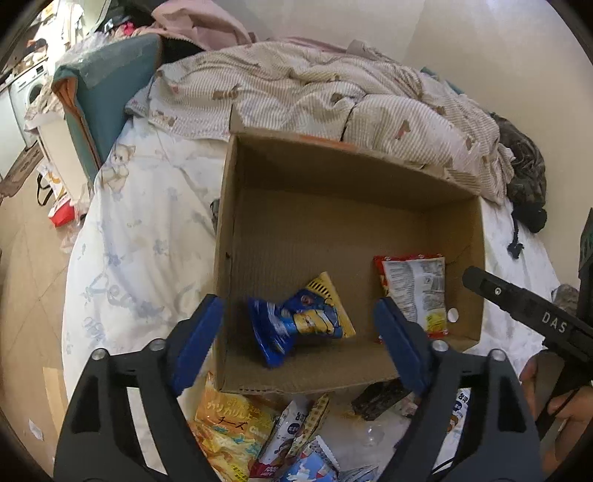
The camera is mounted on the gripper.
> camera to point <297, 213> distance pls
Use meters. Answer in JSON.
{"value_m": 0.256}
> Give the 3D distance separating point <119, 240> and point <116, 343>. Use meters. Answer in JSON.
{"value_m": 0.138}
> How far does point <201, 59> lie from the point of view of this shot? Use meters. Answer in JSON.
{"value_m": 0.454}
